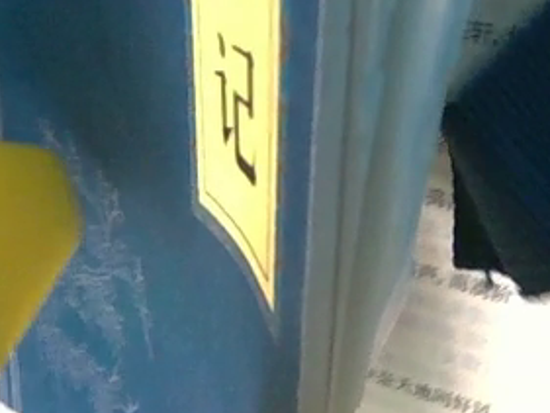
Need depth of the point at (134, 327) from the camera. Roughly is fine.
Along the camera's viewing axis, the point at (134, 327) is 14 centimetres out.
Please report the distance between the lens and the point at (89, 241). Roughly is fine.
The distance between the lens and the point at (89, 241) is 15 centimetres.
What depth would a depth sensor at the camera report for the point at (423, 220)? Roughly is fine.
In this image, the depth of the point at (423, 220) is roughly 13 centimetres.
Which of these is closer to the viewer: the point at (269, 165) or the point at (124, 114)?
Between the point at (124, 114) and the point at (269, 165), the nearer to the camera turns out to be the point at (269, 165).
Find the depth of the point at (441, 245). Roughly is fine.
Looking through the camera, the point at (441, 245) is about 13 centimetres away.
